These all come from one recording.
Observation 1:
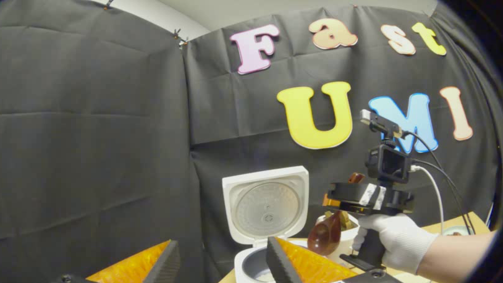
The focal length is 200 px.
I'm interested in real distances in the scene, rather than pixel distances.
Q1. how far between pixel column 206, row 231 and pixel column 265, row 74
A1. 114 centimetres.

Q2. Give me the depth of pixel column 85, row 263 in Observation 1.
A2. 40 centimetres.

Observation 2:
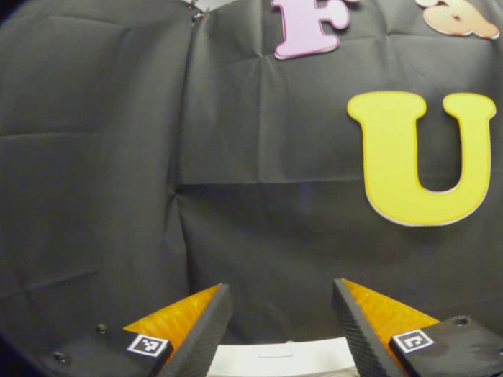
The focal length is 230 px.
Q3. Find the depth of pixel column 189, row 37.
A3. 79 centimetres.

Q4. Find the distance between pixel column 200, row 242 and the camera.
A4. 74 centimetres.

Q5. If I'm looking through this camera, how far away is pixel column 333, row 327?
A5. 54 centimetres.

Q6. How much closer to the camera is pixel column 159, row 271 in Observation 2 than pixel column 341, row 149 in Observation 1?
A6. 22 centimetres.

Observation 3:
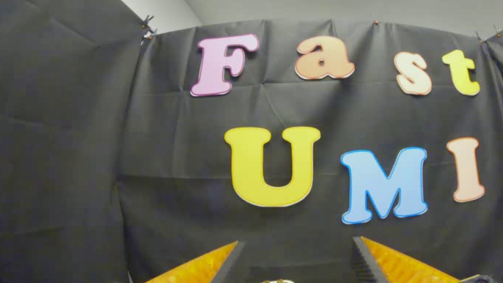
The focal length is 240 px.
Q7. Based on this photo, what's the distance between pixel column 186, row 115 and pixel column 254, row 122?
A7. 31 centimetres.

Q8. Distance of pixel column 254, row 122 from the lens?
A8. 92 centimetres.

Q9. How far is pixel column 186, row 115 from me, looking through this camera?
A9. 99 centimetres.

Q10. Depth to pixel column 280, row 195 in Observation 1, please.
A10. 60 centimetres.

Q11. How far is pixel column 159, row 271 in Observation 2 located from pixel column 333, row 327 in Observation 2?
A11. 59 centimetres.

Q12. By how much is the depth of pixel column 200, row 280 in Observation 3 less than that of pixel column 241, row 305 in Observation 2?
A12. 58 centimetres.

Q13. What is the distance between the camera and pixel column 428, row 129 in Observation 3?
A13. 76 centimetres.

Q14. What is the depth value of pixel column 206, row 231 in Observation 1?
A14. 111 centimetres.

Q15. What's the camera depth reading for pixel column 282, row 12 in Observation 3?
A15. 251 centimetres.

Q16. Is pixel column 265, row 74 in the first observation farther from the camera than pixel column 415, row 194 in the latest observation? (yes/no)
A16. Yes.

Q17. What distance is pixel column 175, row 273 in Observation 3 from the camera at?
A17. 11 centimetres.

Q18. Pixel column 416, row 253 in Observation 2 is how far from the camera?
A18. 43 centimetres.

